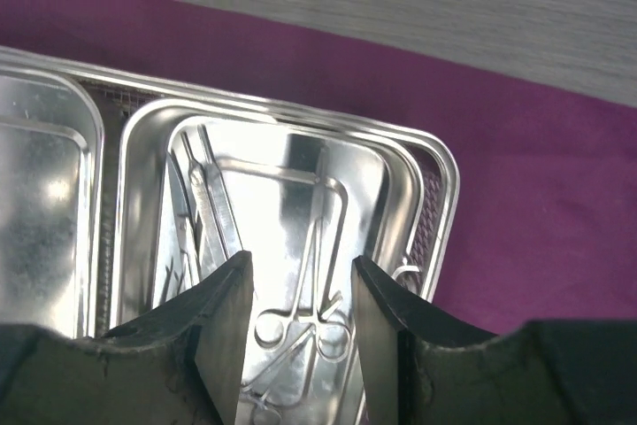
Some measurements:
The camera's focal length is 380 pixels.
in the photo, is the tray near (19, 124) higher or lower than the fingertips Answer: higher
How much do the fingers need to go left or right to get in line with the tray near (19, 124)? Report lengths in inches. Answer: left 6.9 inches
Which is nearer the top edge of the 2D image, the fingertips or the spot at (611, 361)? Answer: the fingertips
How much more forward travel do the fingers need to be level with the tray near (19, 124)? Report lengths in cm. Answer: roughly 11.3 centimetres
